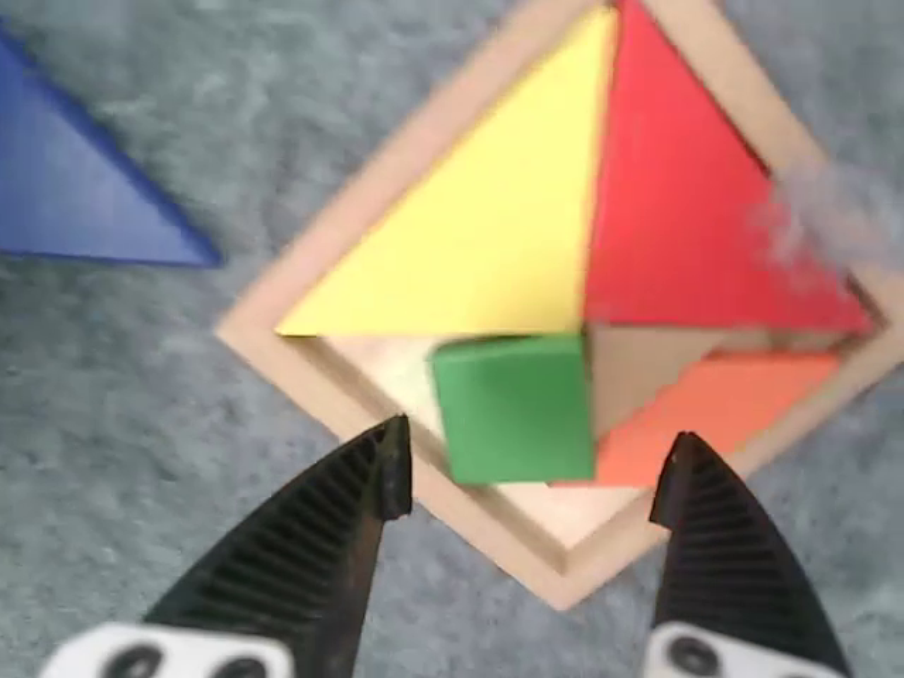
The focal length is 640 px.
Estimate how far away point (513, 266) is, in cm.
14.1
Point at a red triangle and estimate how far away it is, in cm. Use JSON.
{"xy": [682, 246], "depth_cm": 14.1}
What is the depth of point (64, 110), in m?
0.134
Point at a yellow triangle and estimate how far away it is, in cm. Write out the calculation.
Pixel: (478, 253)
Edges: (439, 164), (581, 306)
Apparent span = √((581 − 439)² + (306 − 164)²) = 201 px
Real span ≈ 4.5 cm
Depth = focal length × real span ÷ apparent span = 640 × 4.5 ÷ 201 = 14.3 cm
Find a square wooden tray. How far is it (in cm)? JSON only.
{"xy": [560, 544], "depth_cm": 17.8}
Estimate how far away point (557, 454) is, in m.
0.153
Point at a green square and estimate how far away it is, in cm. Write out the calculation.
Pixel: (513, 396)
Edges: (443, 417), (588, 405)
Apparent span = √((588 − 443)² + (417 − 405)²) = 145 px
Real span ≈ 3.4 cm
Depth = focal length × real span ÷ apparent span = 640 × 3.4 ÷ 145 = 15.0 cm
